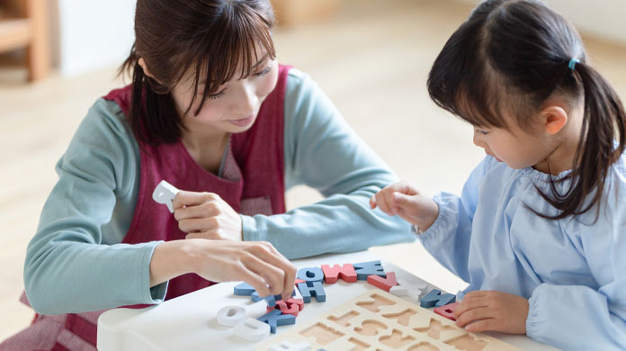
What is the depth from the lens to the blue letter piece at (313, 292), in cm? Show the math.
Edge pixels: (297, 289), (324, 289)
Actual size across the line of sight: about 3.5 cm
Apparent size = 324 - 297 = 27 px
Focal length: about 1410 px
Depth = focal length * actual size / apparent size = 1410 * 3.5 / 27 = 182.8 cm
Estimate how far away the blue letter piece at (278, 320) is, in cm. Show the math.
Edge pixels: (257, 318), (296, 320)
Actual size across the line of sight: about 4.9 cm
Apparent size = sqrt((296 - 257)^2 + (320 - 318)^2) = 39 px
Depth = focal length * actual size / apparent size = 1410 * 4.9 / 39 = 177.2 cm
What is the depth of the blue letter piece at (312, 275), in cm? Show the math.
Edge pixels: (296, 274), (323, 274)
Actual size across the line of sight: about 3.7 cm
Apparent size = 323 - 296 = 27 px
Depth = focal length * actual size / apparent size = 1410 * 3.7 / 27 = 193.2 cm
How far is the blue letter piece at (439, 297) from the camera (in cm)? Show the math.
Edge pixels: (419, 300), (455, 295)
Actual size across the line of sight: about 4.8 cm
Apparent size = sqrt((455 - 419)^2 + (300 - 295)^2) = 36 px
Depth = focal length * actual size / apparent size = 1410 * 4.8 / 36 = 188.0 cm
